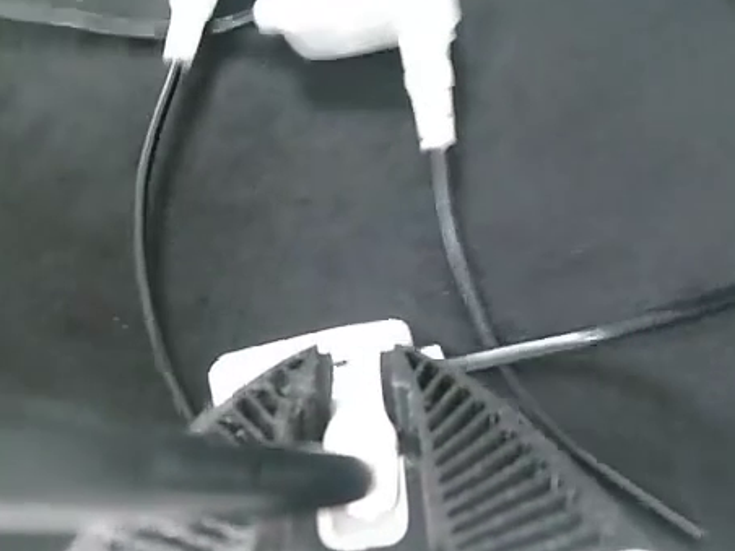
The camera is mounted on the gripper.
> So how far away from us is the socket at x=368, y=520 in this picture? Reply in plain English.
Close to 0.118 m.
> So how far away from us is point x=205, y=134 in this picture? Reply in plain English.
Close to 0.219 m.
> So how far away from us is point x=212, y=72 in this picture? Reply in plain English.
Close to 0.224 m.
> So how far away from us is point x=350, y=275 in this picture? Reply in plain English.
Close to 0.207 m.
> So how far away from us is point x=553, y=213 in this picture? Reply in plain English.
Close to 0.210 m.
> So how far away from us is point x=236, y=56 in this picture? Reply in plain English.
Close to 0.224 m.
